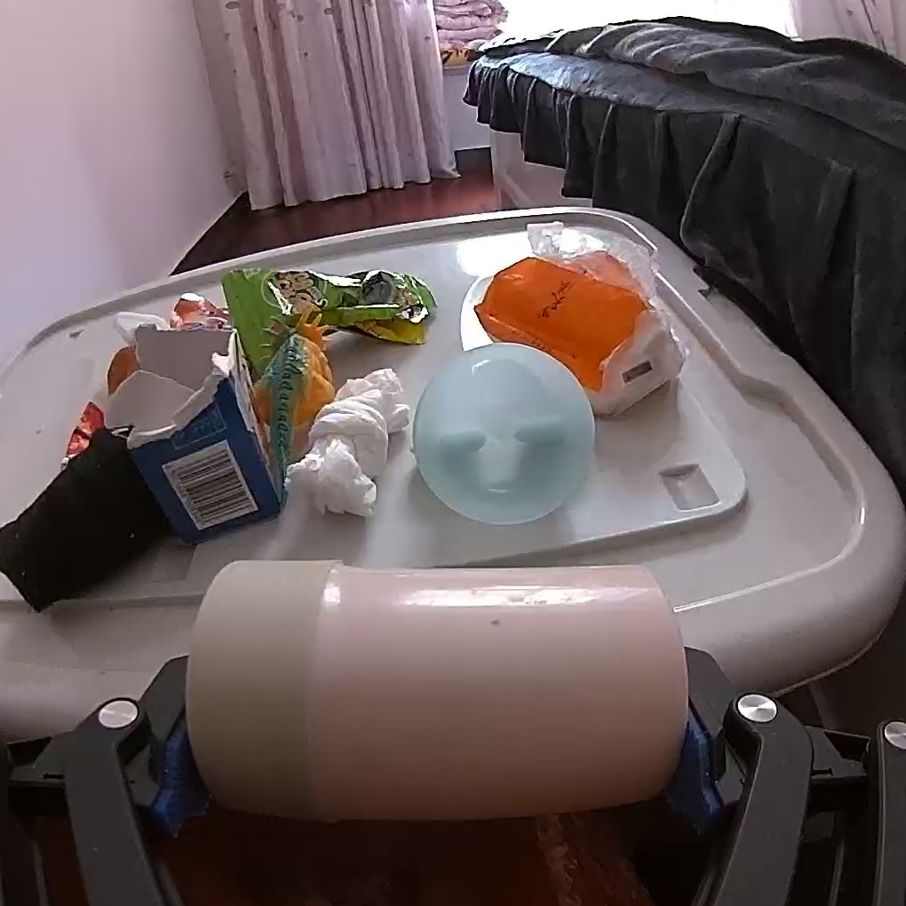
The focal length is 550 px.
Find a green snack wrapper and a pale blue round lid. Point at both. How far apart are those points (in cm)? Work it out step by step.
Green snack wrapper: pixel (328, 297), depth: about 31.5 cm
Pale blue round lid: pixel (504, 446), depth: about 18.4 cm
Gap across the image: about 13.1 cm
Depth gap = 31.5 - 18.4 = 13.1 cm
Distance = sqrt(gap across the image^2 + depth gap^2) = sqrt(13.1^2 + 13.1^2) = 18.5 cm
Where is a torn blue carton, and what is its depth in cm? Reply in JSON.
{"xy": [208, 460], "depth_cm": 20.1}
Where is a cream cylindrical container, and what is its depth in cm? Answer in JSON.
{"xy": [434, 691], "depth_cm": 7.2}
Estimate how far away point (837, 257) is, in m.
0.236
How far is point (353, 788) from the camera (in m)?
0.070
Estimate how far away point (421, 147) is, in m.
1.818
